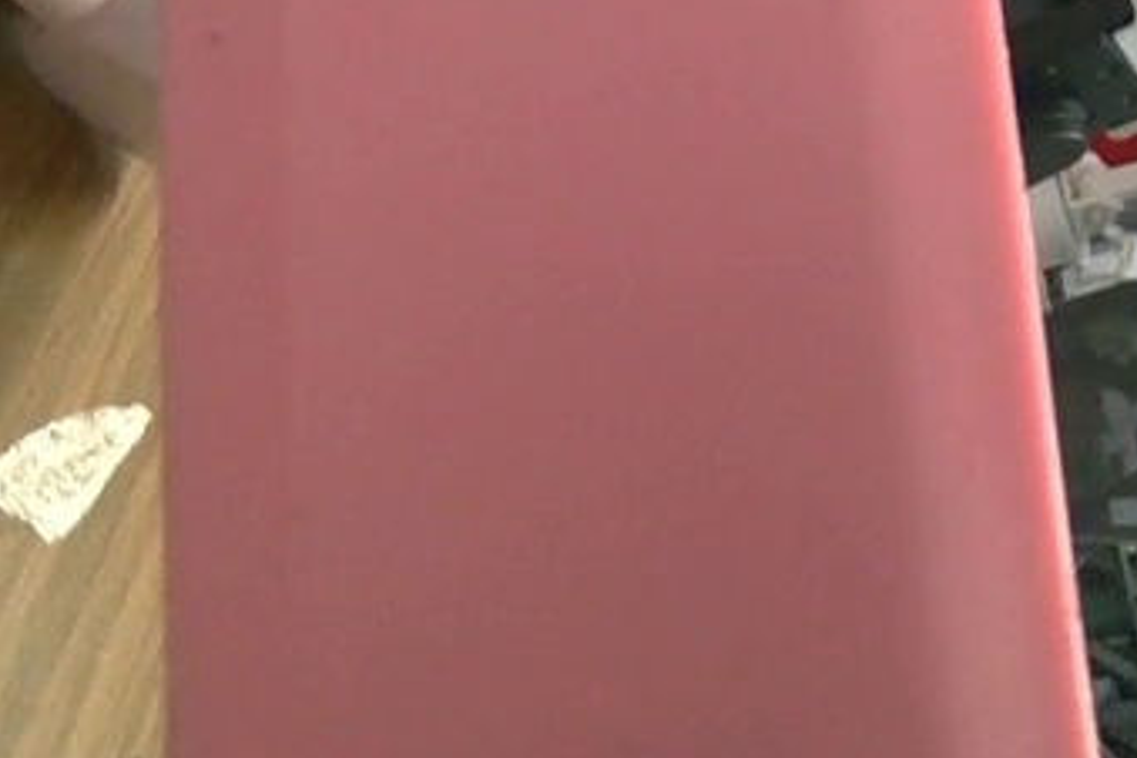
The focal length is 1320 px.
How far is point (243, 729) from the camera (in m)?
0.045
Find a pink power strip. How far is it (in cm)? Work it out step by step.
Pixel: (632, 679)
Opposite edges: (169, 226), (1024, 222)
Apparent size = √((1024 - 169)² + (226 - 222)²) = 855 px
Physical size ≈ 3.3 cm
Depth = focal length · physical size / apparent size = 1320 · 3.3 / 855 = 5.1 cm
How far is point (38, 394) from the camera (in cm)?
16.0
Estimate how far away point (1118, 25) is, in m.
0.370
